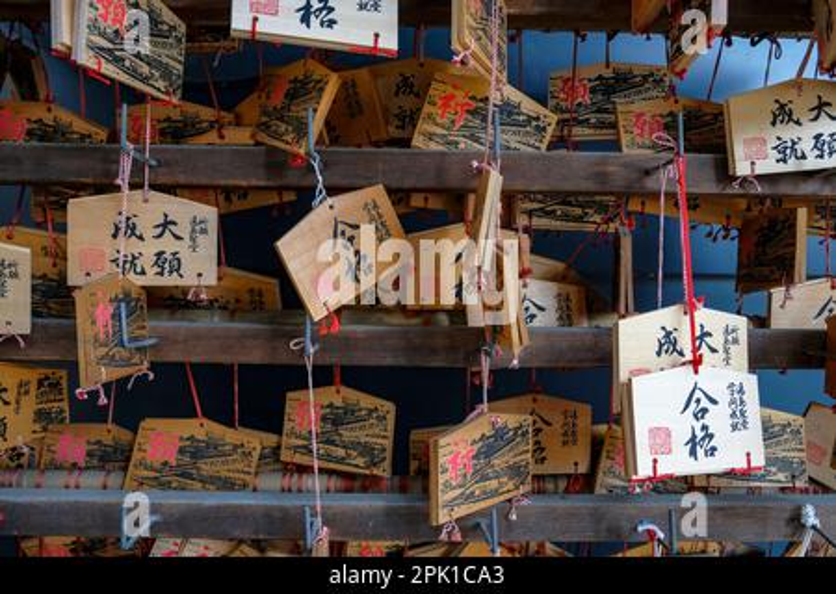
Operator: What is the distance between the camera and the hanging wooden tablet located at <147, 240>?
Robot: 111.0 cm
Operator: Work out how far pixel <333, 450> is from the camera's viewpoint.
Robot: 121.4 cm
Operator: What's the depth of pixel <749, 129> in this frame?
Robot: 111.4 cm
Operator: Give me the direct distance from pixel <333, 450> to the hanging wooden tablet located at <147, 240>.
Robot: 29.7 cm
Operator: Estimate depth: pixel <361, 479>.
Robot: 122.0 cm
Operator: Camera distance of pixel <114, 262>?
Robot: 111.0 cm
